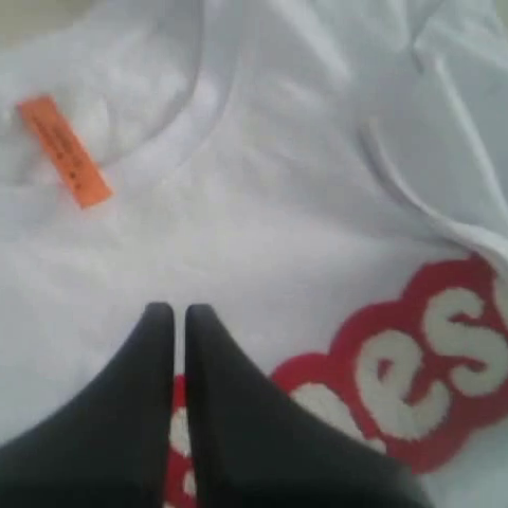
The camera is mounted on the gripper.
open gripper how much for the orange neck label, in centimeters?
1.4
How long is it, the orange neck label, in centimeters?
5.1
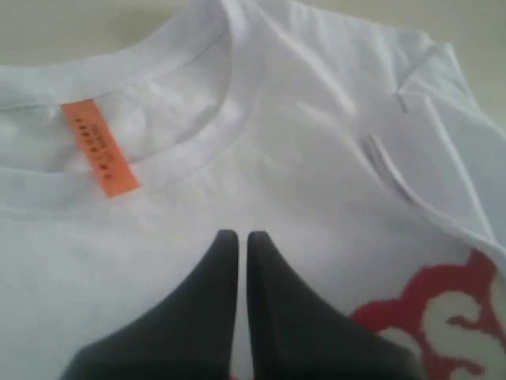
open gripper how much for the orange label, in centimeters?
1.4
